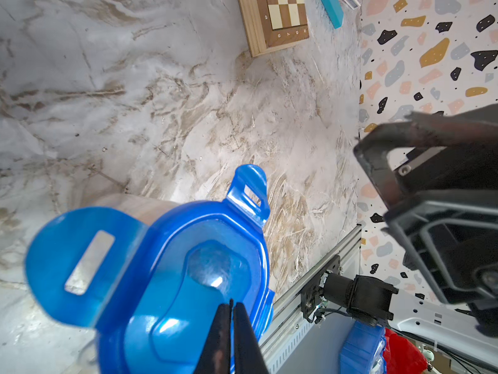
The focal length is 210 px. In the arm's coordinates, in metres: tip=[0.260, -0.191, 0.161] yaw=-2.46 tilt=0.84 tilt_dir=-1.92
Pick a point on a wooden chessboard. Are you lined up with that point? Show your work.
Wooden chessboard: at (276, 25)
Going straight down, the gripper lands at: (125, 241)
Gap right in the image: about 0.188 m
Gap up in the image: about 0.251 m
Image right, in the arm's axes = (cos(yaw), sin(yaw)) = (cos(-2.46), sin(-2.46)) = (-0.777, -0.630)
Image up, in the arm's axes = (-sin(yaw), cos(yaw)) = (0.630, -0.777)
Move = gap right * image right + gap up * image up = 0.188 * (-0.777, -0.630) + 0.251 * (0.630, -0.777) = (0.012, -0.313) m
New position = tip + move = (0.260, -0.191) + (0.012, -0.313) = (0.272, -0.504) m
Distance to move = sqrt(0.012^2 + (-0.313)^2) = 0.313 m
Lined up (within 0.02 m)? 0.313 >= 0.02, so no
